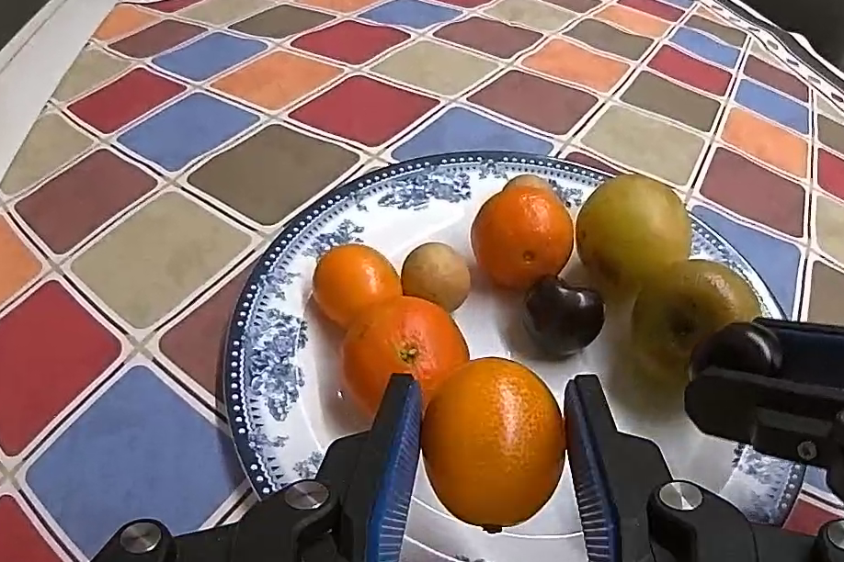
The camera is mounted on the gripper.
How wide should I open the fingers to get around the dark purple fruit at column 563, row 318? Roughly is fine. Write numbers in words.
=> One inch
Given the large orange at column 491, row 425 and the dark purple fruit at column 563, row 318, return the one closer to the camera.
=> The large orange
